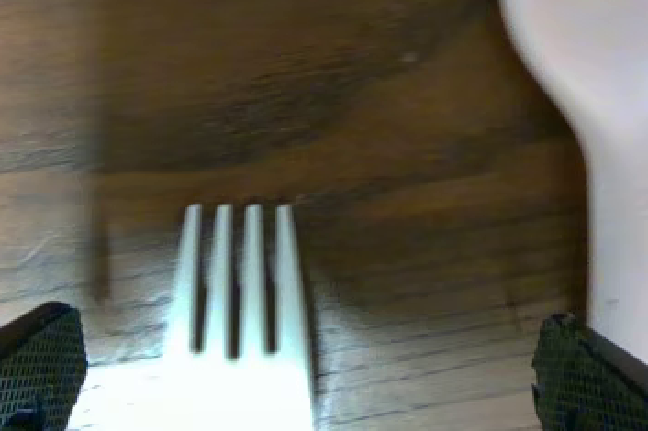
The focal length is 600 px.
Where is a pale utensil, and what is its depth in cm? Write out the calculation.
Position in the image: (239, 404)
Opposite edges: (166, 338), (307, 338)
Size in pixels = 307 - 166 = 141 px
True size ≈ 2.5 cm
Distance from the camera = focal length · true size / size in pixels = 600 · 2.5 / 141 = 10.6 cm
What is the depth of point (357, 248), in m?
0.105
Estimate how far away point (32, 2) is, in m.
0.100
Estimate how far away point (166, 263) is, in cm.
10.6
